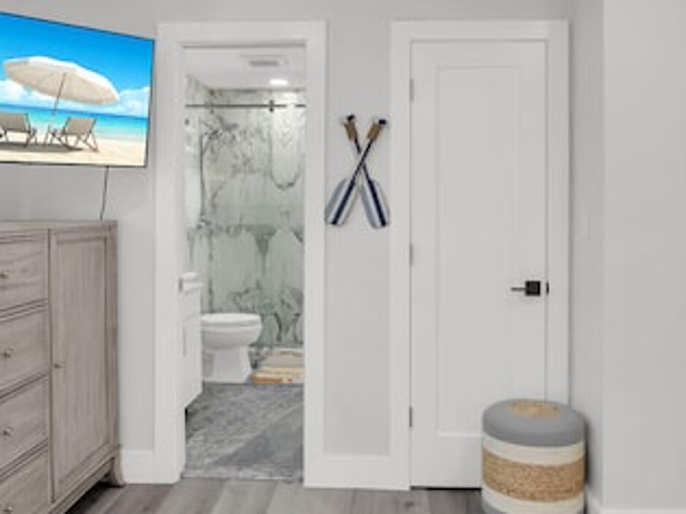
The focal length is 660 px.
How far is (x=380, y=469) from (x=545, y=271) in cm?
118

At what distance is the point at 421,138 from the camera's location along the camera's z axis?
296 centimetres

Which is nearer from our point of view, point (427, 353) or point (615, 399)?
point (615, 399)

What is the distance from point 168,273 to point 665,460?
2230mm

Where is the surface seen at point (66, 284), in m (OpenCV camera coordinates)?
(-1.09, 0.10, 2.64)

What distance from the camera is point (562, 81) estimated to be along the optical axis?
9.40 feet

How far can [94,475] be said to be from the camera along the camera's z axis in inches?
115

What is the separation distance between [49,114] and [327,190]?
1.20m

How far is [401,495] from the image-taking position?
3.03m

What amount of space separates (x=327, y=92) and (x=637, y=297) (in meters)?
1.58

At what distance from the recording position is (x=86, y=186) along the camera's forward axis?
10.2ft

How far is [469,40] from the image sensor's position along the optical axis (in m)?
2.91

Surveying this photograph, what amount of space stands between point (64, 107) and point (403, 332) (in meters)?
1.74

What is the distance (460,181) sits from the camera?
2958mm

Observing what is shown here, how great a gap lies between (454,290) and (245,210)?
116 inches

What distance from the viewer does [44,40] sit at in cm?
258

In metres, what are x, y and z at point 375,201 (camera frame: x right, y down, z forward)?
(0.15, -0.26, 2.99)

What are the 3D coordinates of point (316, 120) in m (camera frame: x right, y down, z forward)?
(-0.12, -0.63, 2.99)

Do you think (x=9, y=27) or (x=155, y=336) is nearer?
(x=9, y=27)

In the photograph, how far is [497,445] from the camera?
8.90 feet

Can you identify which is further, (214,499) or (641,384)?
(214,499)
